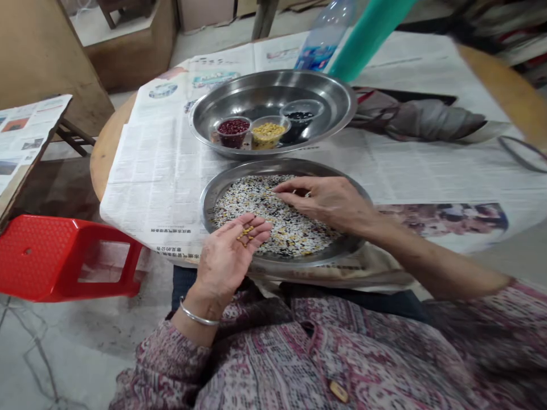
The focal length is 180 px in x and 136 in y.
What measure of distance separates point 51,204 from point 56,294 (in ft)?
3.204

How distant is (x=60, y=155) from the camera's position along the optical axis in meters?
0.875

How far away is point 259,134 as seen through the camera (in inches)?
15.43

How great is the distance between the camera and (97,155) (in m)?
0.366

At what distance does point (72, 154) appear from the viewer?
88.2 centimetres

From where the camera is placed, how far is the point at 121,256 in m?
0.699

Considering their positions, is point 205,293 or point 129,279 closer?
point 205,293

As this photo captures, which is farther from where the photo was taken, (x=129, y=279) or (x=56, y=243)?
(x=129, y=279)

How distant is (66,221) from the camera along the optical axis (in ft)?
1.067

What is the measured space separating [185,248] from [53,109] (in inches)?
40.21

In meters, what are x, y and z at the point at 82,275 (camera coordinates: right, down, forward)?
(-0.858, 0.490, 0.591)

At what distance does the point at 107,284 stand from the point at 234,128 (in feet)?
2.395

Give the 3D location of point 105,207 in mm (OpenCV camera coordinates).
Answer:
(-345, 5, 304)

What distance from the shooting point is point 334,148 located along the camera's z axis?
47.6 cm

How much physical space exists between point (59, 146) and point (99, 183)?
1412 millimetres

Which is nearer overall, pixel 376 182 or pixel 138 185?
pixel 138 185

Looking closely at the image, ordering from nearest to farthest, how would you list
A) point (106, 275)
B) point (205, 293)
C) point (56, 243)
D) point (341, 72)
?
point (205, 293) → point (56, 243) → point (341, 72) → point (106, 275)

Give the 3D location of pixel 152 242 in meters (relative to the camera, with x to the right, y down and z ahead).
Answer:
(-0.208, 0.099, 0.302)

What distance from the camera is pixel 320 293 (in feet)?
1.306

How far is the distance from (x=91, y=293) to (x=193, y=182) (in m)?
0.569

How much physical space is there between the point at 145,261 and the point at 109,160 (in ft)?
2.151

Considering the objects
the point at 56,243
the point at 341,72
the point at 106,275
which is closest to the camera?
the point at 56,243

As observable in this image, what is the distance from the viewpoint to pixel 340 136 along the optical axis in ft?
1.618
